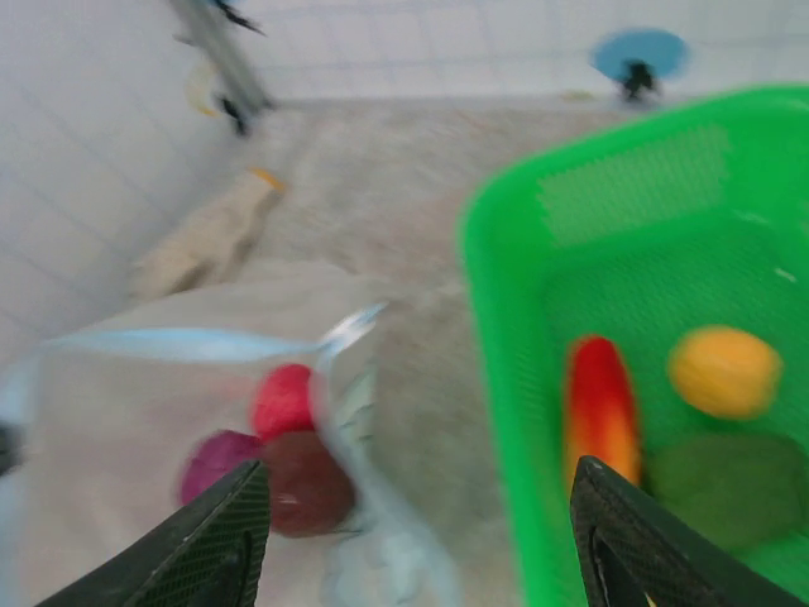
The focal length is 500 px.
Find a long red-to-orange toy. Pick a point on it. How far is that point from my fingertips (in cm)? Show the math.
Where the fingertips would meet: pixel (419, 485), depth ≈ 9.5 cm
Long red-to-orange toy: pixel (602, 414), depth ≈ 30.3 cm
Forward = object depth - fingertip depth = 30.3 - 9.5 = 20.8 cm
Right of the fingertips ≈ 11.6 cm
Down from the fingertips ≈ 3.3 cm
Total distance = sqrt(forward^2 + right^2 + down^2) = sqrt(20.8^2 + 11.6^2 + 3.3^2) = 24.0 cm
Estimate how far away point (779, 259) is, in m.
0.359
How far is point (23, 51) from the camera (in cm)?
54.6
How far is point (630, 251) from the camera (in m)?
0.405
